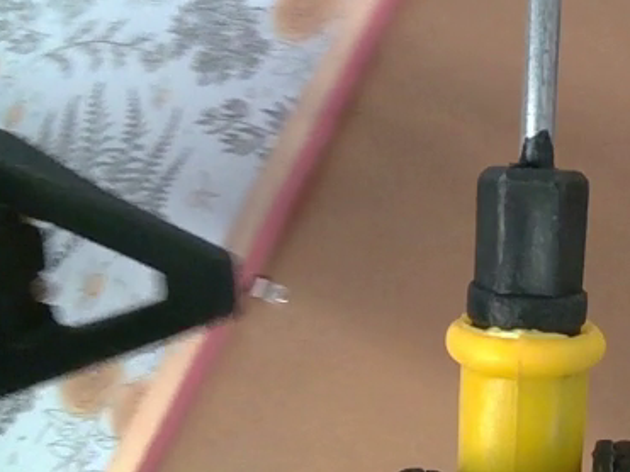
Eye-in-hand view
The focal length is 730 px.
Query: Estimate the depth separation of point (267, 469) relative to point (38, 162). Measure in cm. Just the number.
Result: 7.7
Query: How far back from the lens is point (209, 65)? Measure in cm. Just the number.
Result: 38.1
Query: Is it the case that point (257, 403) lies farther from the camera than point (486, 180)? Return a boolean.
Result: true
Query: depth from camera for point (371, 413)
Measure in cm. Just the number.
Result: 25.0
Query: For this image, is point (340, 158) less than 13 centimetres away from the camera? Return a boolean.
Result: false
